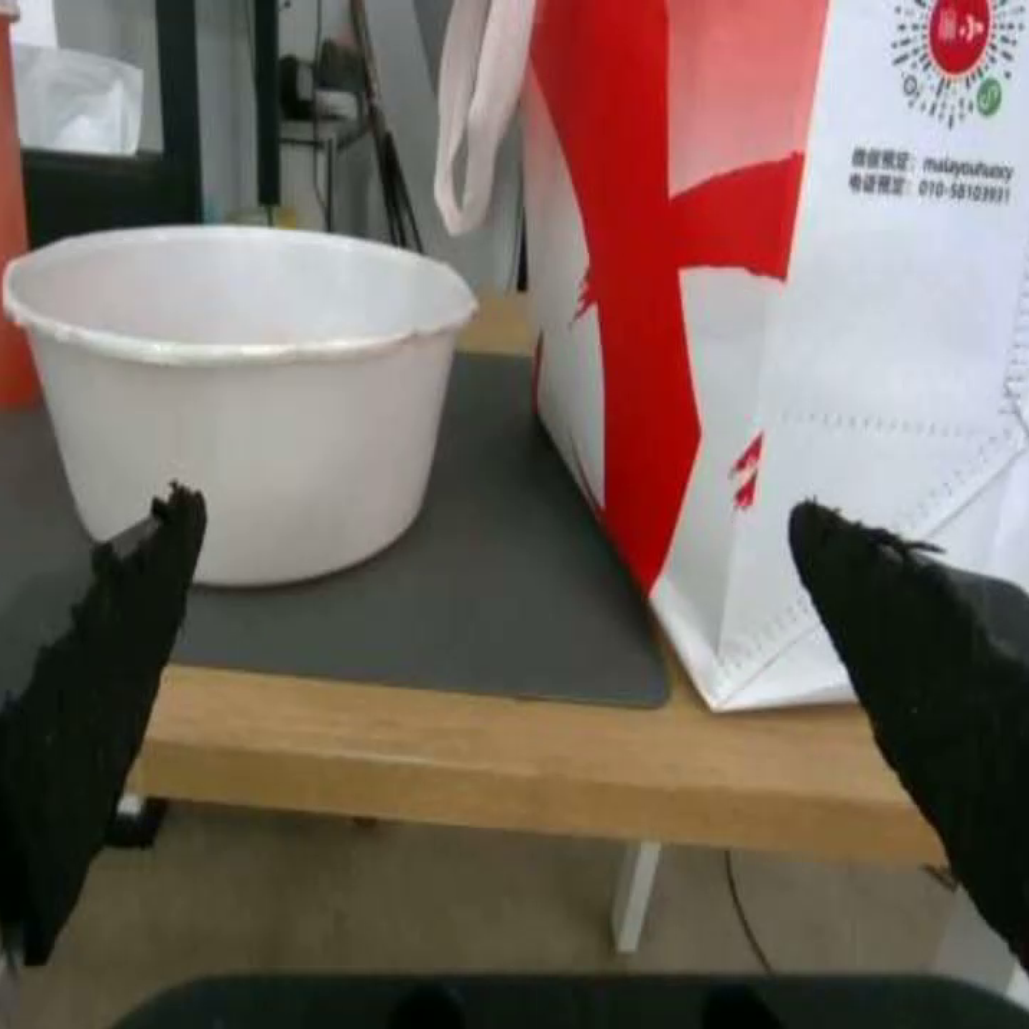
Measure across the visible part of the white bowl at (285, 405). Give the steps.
Physical size: about 18.2 cm
Endpoints: (48, 405), (441, 405)
Apparent size = 441 - 48 = 393 px
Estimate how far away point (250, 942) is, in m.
1.129
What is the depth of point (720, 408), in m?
0.260
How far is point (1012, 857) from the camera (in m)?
0.080
